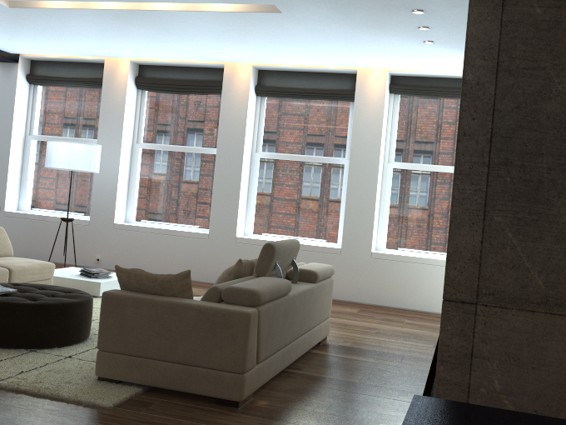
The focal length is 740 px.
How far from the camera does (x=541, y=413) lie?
2273 mm

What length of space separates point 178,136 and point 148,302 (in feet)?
20.5

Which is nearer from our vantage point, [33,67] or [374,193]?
[374,193]

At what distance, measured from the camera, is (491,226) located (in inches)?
91.0

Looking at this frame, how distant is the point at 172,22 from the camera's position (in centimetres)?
766

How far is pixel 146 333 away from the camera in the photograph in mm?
4616

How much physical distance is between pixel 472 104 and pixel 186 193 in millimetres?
8451

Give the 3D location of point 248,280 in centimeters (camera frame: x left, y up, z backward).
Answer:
(24, -47, -513)

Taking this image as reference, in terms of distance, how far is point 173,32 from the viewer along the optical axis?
8.21m

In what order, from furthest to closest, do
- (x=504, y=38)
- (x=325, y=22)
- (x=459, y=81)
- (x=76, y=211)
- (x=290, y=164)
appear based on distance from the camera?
1. (x=76, y=211)
2. (x=290, y=164)
3. (x=459, y=81)
4. (x=325, y=22)
5. (x=504, y=38)

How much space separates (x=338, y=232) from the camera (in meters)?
9.94

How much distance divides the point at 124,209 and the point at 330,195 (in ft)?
9.98

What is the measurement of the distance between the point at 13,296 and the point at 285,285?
2089 mm

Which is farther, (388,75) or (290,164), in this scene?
(290,164)

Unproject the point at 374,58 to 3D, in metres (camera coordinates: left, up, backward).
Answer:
(-1.08, 1.82, -8.68)

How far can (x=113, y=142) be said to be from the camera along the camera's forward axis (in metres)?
10.5

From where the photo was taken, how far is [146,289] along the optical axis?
15.5 ft

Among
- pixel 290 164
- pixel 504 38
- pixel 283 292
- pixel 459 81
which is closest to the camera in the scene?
pixel 504 38

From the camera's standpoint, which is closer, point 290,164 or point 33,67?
point 290,164

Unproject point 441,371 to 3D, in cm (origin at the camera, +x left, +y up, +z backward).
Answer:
(-50, -50, -235)

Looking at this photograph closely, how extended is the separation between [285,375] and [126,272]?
146cm

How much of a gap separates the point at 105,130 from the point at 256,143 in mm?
2206

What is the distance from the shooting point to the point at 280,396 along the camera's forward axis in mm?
4844
